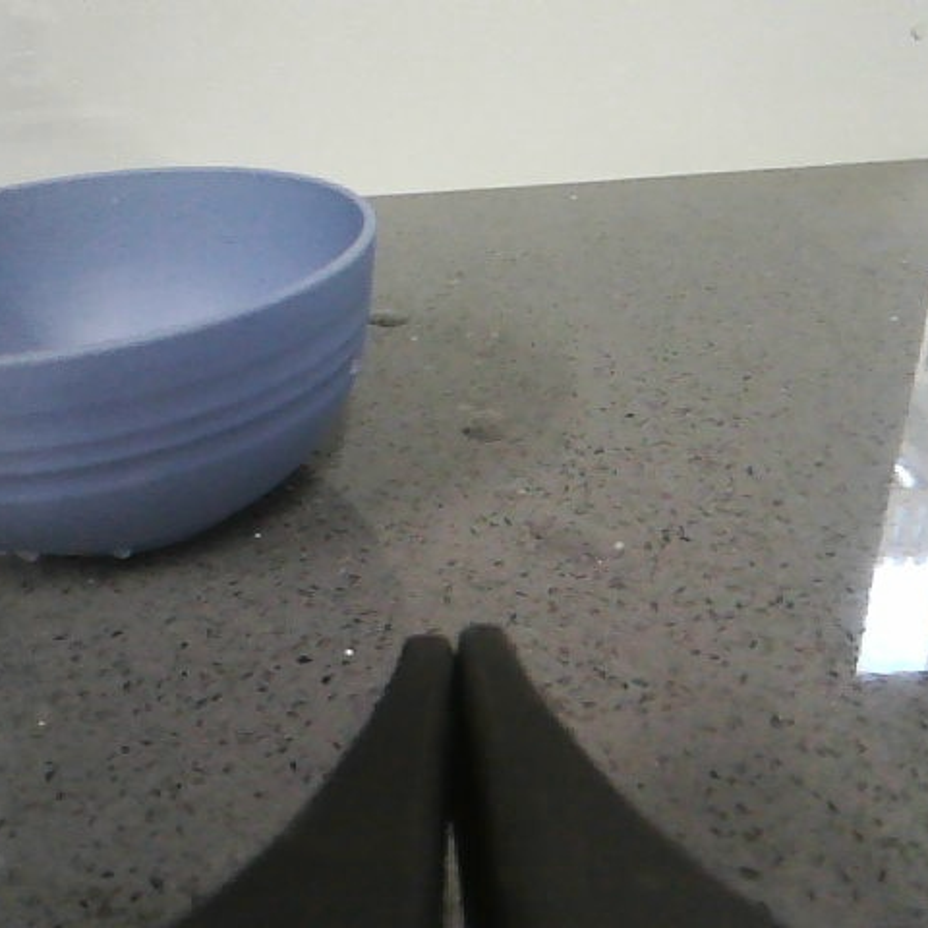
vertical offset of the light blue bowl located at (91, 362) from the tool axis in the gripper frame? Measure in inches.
0.9 in up.
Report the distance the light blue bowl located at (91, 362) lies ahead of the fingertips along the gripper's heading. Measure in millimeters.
77 mm forward.
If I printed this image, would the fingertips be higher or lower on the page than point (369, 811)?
Higher.
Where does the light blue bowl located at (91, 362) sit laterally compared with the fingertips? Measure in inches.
2.8 in to the left.
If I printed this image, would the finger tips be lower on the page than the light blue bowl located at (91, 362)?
Yes.
